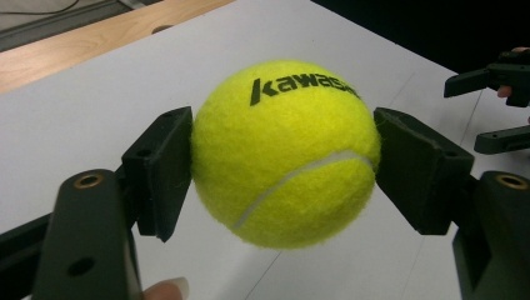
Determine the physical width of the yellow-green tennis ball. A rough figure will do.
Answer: 6 cm.
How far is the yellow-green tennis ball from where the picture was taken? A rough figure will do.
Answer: 7 cm.
